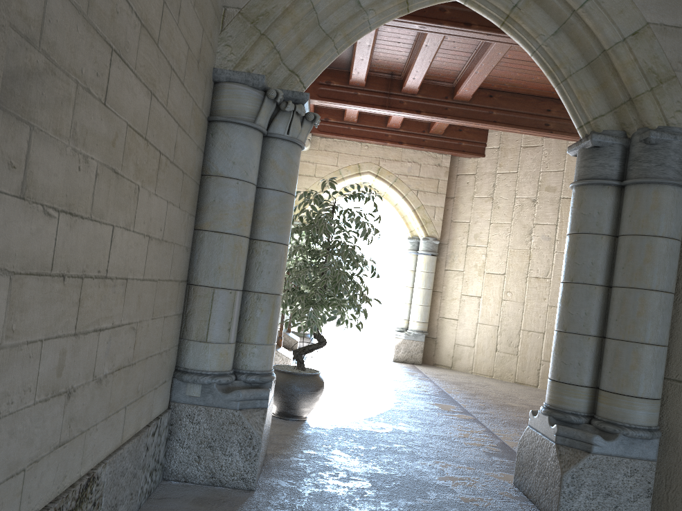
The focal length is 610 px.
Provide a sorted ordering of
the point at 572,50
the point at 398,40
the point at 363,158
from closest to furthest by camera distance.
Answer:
the point at 572,50
the point at 398,40
the point at 363,158

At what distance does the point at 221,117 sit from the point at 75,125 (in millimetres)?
1294

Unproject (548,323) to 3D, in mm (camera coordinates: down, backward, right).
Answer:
(844, -7501, 2554)

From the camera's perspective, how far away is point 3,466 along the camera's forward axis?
3.83 ft

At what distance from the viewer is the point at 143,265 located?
6.36ft

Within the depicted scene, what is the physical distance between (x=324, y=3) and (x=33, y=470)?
7.22 ft

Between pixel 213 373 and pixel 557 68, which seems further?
pixel 557 68

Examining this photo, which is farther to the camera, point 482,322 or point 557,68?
point 482,322

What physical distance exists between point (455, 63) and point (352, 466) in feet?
15.2

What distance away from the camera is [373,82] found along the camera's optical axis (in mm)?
6918

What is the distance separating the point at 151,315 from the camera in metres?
2.10

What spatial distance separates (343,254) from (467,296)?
4794 millimetres

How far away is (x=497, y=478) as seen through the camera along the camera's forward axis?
3181 mm

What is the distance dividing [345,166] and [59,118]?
7347mm

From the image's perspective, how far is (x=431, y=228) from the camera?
27.9 ft

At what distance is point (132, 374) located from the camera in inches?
77.1

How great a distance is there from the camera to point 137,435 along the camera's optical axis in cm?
205

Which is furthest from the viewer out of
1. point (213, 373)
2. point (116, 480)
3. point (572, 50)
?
point (572, 50)

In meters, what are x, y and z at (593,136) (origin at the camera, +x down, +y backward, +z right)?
(-0.54, -2.80, 1.14)

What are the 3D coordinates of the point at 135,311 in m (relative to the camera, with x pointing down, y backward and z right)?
(0.18, -1.91, -0.64)

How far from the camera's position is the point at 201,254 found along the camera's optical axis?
8.41ft

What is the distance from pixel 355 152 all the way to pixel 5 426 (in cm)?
761

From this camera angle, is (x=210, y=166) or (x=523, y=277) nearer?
(x=210, y=166)
